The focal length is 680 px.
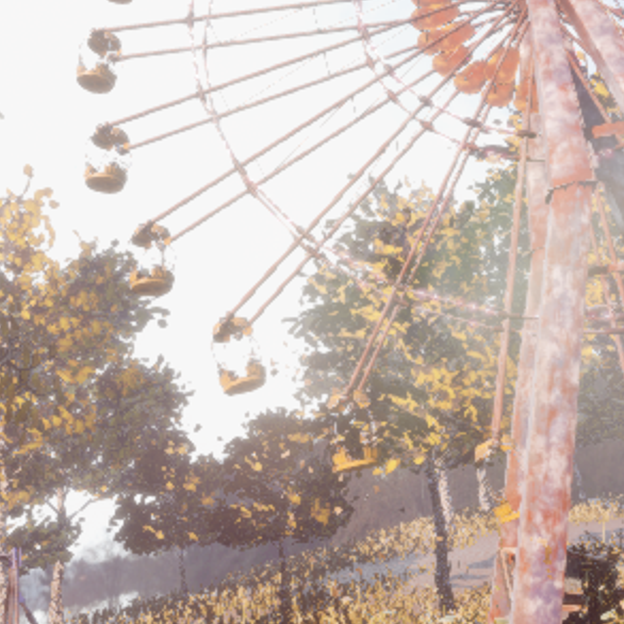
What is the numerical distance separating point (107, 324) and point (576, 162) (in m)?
35.4

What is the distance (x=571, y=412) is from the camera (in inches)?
805

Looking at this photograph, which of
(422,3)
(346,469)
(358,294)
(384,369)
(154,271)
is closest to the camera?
(346,469)

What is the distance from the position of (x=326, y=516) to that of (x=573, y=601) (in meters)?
21.6

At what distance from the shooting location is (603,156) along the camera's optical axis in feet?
95.2

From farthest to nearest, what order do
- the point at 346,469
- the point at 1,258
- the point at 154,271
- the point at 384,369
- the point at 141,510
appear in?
1. the point at 1,258
2. the point at 141,510
3. the point at 384,369
4. the point at 154,271
5. the point at 346,469

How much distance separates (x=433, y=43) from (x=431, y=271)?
1125cm

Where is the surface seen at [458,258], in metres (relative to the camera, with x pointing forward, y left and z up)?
(36.26, -8.10, 3.04)

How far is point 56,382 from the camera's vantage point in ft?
108

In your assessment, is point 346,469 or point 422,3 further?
point 422,3

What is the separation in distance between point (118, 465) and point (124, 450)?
17.0 ft

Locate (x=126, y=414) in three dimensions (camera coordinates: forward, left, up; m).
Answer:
(51.58, 12.78, -6.79)

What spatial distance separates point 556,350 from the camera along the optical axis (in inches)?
828

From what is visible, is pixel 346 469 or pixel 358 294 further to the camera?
pixel 358 294

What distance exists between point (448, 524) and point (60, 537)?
3493 cm

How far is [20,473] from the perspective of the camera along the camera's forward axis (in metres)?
51.8

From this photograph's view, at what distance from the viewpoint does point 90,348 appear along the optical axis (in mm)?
53207

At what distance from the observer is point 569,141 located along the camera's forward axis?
23.7m

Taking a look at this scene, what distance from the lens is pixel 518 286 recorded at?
53.4 meters

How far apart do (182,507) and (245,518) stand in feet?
36.2

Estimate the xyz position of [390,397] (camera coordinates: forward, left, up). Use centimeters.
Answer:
(3404, -405, -396)

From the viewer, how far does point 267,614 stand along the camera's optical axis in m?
43.9

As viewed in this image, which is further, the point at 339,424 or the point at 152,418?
the point at 152,418
